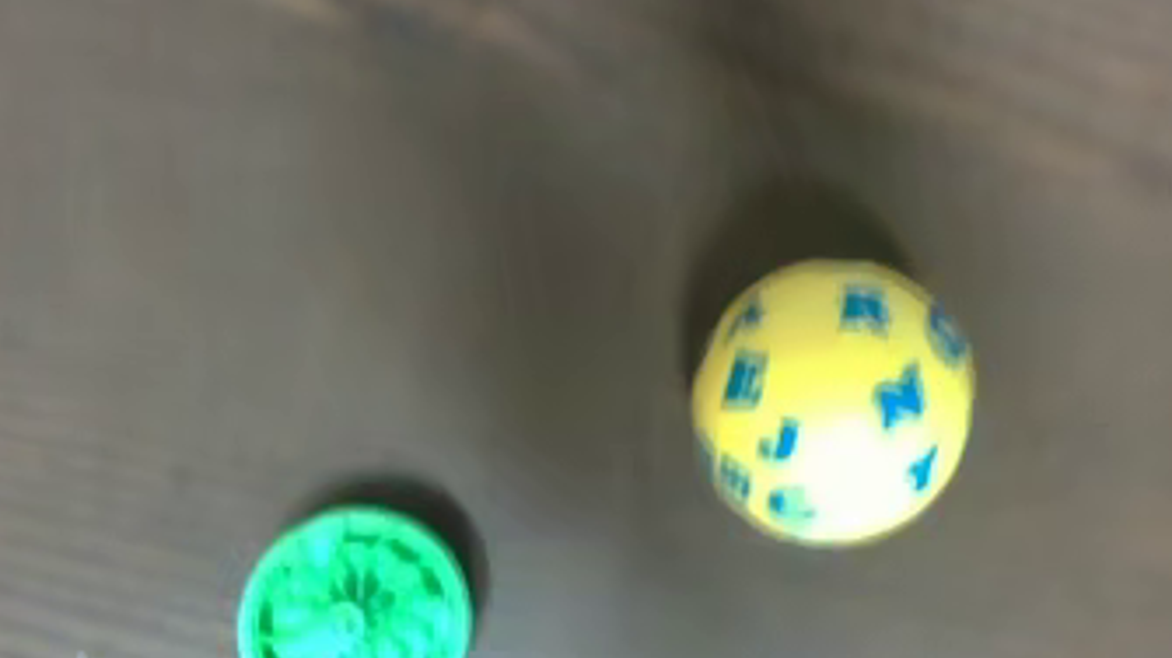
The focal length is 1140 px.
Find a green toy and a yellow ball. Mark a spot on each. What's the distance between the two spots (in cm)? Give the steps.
Green toy: at (358, 593), depth ≈ 26.0 cm
Yellow ball: at (834, 386), depth ≈ 24.1 cm
Gap across the image ≈ 11.7 cm
Depth gap = 26.0 − 24.1 = 1.9 cm
Total distance = √(gap across the image² + depth gap²) = √(11.7² + 1.9²) = 11.9 cm
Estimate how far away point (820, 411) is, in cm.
24.2
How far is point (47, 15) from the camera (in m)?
0.297
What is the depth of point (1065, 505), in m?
0.311
